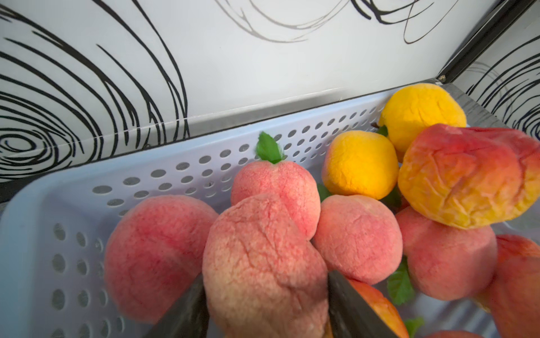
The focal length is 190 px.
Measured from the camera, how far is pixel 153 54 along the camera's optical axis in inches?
6.81

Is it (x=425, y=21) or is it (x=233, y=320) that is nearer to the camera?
(x=233, y=320)

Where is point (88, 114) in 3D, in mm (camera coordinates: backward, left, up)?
(-181, 172, 50)

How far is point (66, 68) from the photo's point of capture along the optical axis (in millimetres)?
151

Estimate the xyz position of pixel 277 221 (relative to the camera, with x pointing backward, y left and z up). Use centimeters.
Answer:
(-8.5, -0.4, -2.2)

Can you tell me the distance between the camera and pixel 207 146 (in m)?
0.121

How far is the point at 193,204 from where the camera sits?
0.391 ft

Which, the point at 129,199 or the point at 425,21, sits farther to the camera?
the point at 425,21

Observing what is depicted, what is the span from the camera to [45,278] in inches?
3.26

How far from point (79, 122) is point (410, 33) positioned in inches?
18.94

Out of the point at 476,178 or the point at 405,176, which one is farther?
the point at 405,176

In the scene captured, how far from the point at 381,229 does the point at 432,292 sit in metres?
0.066

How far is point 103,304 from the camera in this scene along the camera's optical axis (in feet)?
0.366

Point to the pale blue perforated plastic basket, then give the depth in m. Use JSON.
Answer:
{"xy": [87, 190], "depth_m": 0.101}

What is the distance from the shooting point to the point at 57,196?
0.094 meters

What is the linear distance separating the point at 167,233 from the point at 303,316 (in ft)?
0.248

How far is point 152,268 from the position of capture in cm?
9.4

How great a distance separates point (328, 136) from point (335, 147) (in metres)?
0.018
